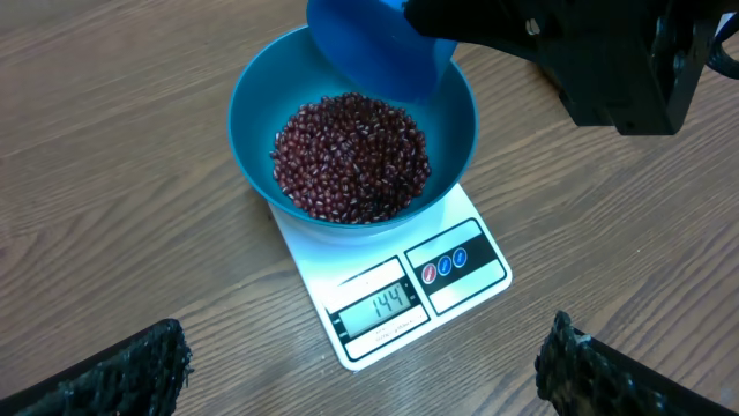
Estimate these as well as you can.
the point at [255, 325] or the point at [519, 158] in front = point at [255, 325]
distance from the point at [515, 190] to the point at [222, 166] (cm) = 27.0
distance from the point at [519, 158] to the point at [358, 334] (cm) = 22.2
